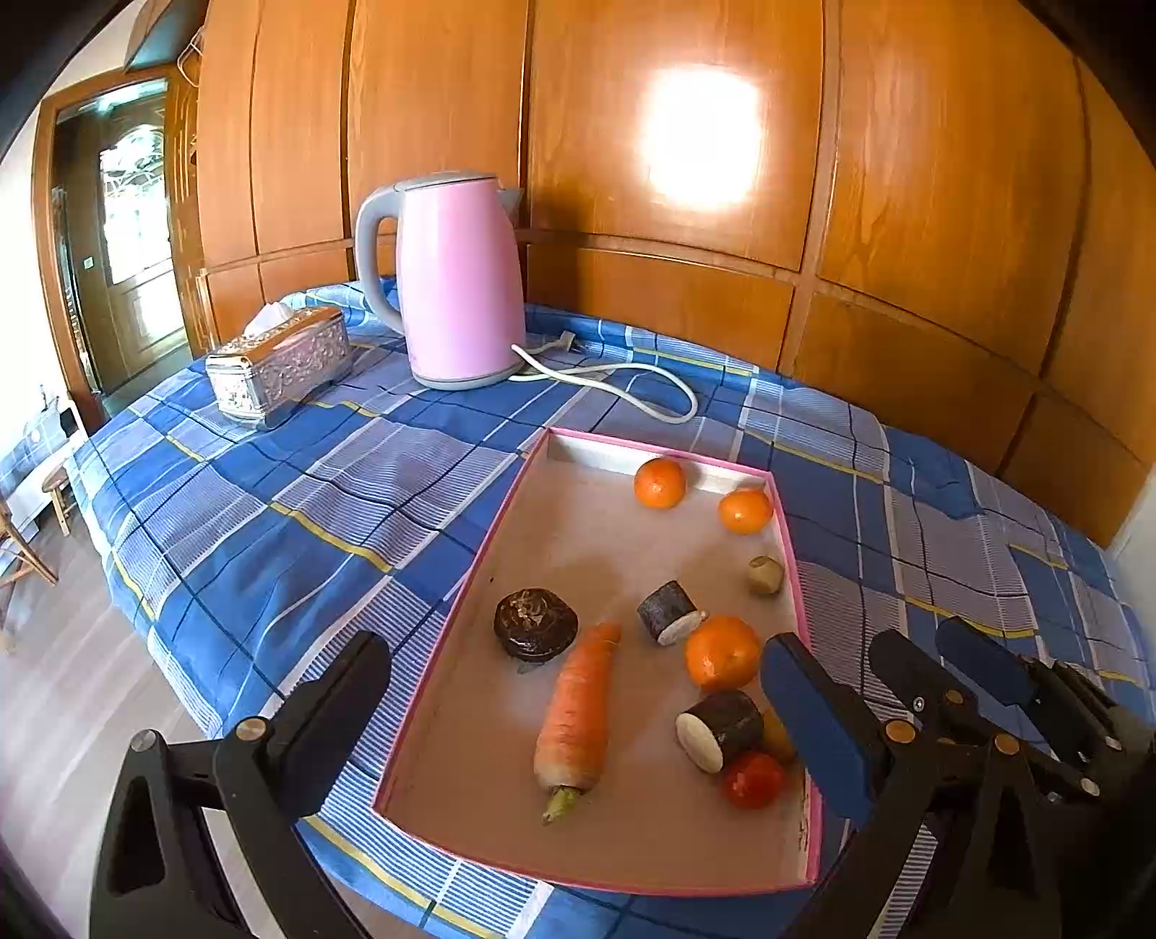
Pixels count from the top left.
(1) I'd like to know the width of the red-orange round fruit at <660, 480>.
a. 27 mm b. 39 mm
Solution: b. 39 mm
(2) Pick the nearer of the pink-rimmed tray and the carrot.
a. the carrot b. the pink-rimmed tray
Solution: a. the carrot
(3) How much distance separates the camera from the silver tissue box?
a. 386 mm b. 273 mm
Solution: a. 386 mm
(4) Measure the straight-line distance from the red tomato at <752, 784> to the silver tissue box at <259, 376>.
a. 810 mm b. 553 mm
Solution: b. 553 mm
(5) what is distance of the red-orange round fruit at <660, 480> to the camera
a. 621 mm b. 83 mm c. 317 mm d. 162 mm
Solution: c. 317 mm
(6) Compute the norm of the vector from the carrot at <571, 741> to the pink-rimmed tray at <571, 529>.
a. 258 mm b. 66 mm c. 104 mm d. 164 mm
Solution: d. 164 mm
